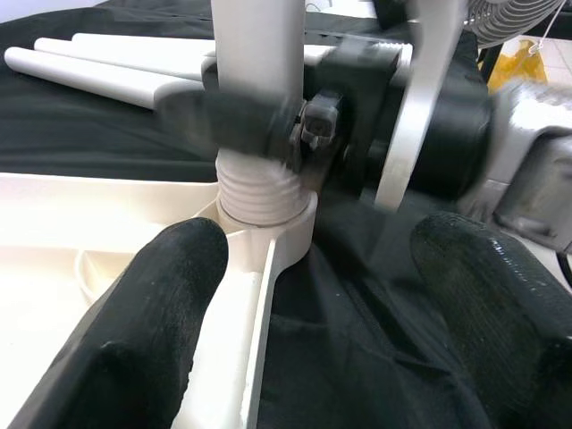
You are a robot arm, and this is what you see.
State how much farther from the camera the point at 278,168 is than the point at 211,266.
=> The extra depth of the point at 278,168 over the point at 211,266 is 7.0 centimetres.
which one is more distant the point at 12,50 or the point at 249,15
=> Comparing the point at 12,50 with the point at 249,15, the object at greater depth is the point at 12,50.
Pick the farther one: the point at 393,365 or the point at 61,148.
=> Of the point at 393,365 and the point at 61,148, the more distant from the viewpoint is the point at 61,148.
